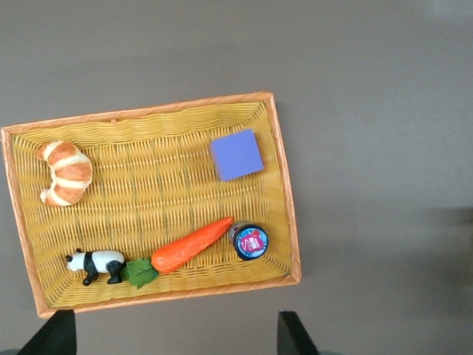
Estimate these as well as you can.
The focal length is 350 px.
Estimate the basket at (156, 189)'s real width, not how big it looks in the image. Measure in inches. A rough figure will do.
Roughly 11 inches.
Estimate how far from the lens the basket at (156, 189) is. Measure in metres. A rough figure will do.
0.55 metres.
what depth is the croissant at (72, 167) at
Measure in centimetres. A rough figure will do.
It's 50 centimetres away.
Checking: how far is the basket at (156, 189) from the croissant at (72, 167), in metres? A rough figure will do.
That's roughly 0.13 metres.
